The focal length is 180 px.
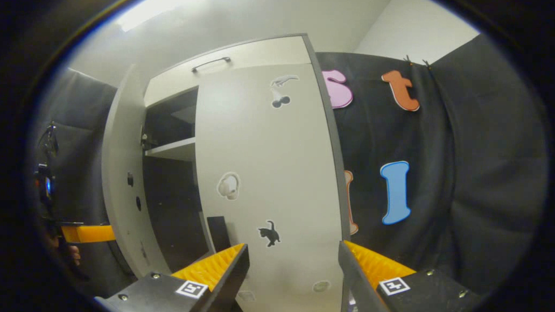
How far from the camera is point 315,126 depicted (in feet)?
1.043

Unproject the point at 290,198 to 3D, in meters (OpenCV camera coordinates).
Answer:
(0.022, 0.084, 0.296)

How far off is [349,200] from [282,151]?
466mm

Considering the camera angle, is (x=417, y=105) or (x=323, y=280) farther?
(x=417, y=105)

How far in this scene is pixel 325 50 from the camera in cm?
171.7

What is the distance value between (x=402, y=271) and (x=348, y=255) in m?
0.049

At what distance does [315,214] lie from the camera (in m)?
0.287

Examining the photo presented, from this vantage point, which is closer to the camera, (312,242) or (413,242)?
(312,242)

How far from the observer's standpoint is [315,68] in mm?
352

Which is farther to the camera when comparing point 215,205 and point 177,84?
point 177,84

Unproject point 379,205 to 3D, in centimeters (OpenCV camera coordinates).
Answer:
(41.9, 22.3, 59.7)

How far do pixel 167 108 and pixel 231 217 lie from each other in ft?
1.423

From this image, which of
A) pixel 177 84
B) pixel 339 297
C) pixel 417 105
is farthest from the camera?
pixel 417 105

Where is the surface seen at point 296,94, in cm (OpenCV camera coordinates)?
(3.7, -14.3, 33.4)

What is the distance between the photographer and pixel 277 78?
0.347 meters

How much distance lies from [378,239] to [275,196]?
620 millimetres

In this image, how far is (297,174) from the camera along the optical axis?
303 mm

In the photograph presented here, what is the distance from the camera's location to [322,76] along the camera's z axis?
1.133ft

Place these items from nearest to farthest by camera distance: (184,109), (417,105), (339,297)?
1. (339,297)
2. (184,109)
3. (417,105)

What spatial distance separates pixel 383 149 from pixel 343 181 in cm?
45.9

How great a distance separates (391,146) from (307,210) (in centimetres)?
55.9

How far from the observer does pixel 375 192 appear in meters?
0.606

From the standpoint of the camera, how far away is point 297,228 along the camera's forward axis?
284mm
